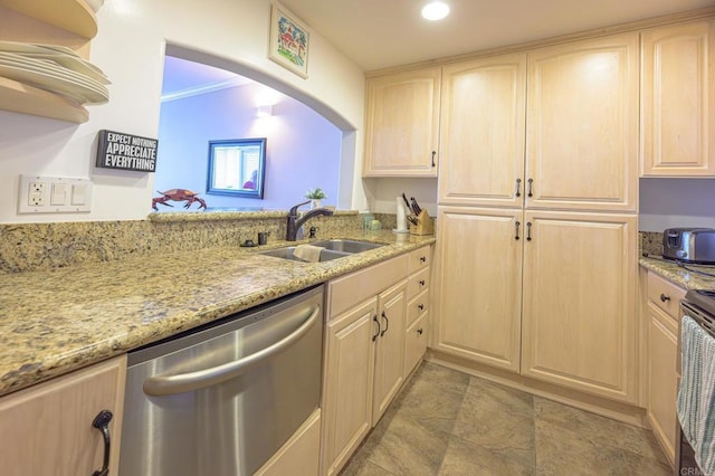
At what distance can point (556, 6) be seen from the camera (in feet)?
5.33

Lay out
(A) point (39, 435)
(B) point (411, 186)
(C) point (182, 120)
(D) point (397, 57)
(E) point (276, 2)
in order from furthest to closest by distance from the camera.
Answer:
(C) point (182, 120) > (B) point (411, 186) > (D) point (397, 57) > (E) point (276, 2) > (A) point (39, 435)

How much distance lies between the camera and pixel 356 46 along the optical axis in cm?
212

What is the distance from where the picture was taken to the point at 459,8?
1.67 meters

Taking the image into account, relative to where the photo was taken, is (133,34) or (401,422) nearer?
(133,34)

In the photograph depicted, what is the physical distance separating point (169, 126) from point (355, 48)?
3183mm

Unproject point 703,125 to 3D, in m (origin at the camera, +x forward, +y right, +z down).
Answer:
(1.59, 1.77, -0.58)

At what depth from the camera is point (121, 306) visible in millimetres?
649

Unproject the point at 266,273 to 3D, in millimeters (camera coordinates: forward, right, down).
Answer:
(1021, -299, 116)

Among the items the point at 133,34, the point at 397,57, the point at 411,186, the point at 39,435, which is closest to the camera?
the point at 39,435

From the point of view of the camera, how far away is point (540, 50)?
196 cm

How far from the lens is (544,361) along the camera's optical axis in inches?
76.2

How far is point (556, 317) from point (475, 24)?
1820 millimetres

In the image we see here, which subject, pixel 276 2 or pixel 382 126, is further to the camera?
pixel 382 126

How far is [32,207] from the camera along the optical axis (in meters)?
0.89

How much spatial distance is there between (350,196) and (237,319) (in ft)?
6.16

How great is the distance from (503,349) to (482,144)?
4.52ft

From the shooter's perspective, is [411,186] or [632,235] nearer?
[632,235]

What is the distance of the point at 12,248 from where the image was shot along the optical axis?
0.86 meters

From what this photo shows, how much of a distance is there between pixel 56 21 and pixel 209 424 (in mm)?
1100

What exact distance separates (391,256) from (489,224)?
2.94 ft

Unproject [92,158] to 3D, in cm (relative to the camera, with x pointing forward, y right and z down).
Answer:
(101, -86, -26)

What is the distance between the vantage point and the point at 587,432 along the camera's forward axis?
166cm
